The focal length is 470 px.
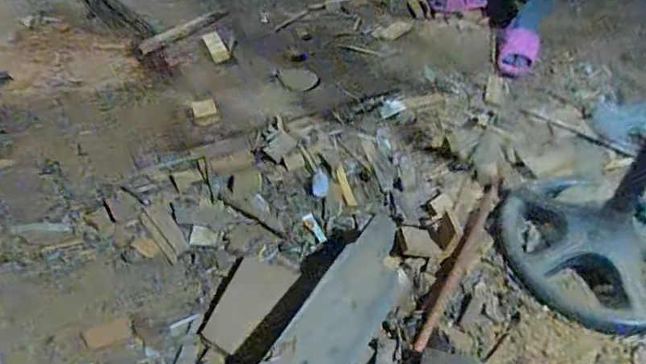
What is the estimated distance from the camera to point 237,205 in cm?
103.0

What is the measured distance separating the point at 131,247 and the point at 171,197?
0.452ft

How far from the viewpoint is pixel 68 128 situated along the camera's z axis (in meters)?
1.206

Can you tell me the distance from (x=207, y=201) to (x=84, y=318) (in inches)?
12.66

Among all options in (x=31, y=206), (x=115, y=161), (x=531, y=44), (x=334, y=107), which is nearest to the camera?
(x=31, y=206)

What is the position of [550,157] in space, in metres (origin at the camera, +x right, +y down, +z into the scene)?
(0.552, -0.058, 1.130)

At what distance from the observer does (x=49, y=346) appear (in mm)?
815

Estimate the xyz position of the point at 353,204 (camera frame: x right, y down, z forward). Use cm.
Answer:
(7.0, 5.2, 106.8)

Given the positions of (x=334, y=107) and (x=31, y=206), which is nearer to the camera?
(x=31, y=206)

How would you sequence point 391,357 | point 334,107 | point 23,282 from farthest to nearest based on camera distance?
1. point 334,107
2. point 23,282
3. point 391,357

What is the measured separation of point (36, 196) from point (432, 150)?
2.947 feet

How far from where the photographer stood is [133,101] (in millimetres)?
1297

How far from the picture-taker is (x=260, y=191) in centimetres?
107.8

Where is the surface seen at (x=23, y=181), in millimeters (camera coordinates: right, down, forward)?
(-642, 2, 1045)

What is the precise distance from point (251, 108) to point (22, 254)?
0.620 meters

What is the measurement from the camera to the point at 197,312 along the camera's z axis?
0.856m

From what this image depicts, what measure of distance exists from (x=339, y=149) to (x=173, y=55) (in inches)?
23.76

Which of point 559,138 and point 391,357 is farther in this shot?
point 559,138

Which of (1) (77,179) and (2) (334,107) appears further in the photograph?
(2) (334,107)

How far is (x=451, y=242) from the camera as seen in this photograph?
0.973 metres

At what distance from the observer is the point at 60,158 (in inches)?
44.26

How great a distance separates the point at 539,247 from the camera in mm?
949

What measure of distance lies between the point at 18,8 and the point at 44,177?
2.824 feet
